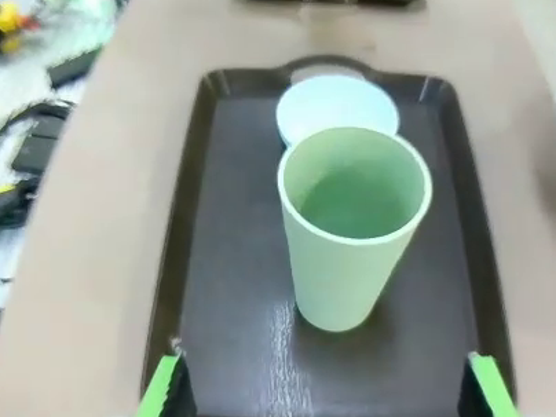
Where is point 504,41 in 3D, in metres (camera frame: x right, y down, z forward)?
(0.317, -0.241, 0.634)

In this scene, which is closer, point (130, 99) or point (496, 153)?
point (496, 153)

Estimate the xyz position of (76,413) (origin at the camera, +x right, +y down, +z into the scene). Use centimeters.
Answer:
(-16.8, 16.5, 36.4)

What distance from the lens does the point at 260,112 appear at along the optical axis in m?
0.544

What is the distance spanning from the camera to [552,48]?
2017mm

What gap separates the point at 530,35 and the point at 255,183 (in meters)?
2.154

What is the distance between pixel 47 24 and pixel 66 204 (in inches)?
24.93

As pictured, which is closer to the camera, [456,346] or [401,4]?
[456,346]

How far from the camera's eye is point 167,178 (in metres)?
0.500

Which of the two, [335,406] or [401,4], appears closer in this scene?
[335,406]

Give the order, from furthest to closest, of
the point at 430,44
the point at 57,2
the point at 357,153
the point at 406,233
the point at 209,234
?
the point at 57,2, the point at 430,44, the point at 209,234, the point at 357,153, the point at 406,233

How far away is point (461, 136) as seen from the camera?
49.1 cm

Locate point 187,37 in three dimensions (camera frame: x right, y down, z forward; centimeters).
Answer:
(-12.2, -22.8, 63.6)

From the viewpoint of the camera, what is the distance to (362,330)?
39.6 centimetres

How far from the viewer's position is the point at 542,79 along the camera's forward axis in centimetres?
59.0

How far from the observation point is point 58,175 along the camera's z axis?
50.7cm

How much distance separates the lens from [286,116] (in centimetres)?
46.0

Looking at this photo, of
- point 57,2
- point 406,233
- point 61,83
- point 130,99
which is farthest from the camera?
point 57,2

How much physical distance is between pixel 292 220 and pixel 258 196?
0.208m

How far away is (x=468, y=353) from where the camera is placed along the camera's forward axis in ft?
1.249

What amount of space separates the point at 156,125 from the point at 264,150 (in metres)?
0.131

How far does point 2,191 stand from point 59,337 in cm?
32.6

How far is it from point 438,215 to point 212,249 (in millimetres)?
214
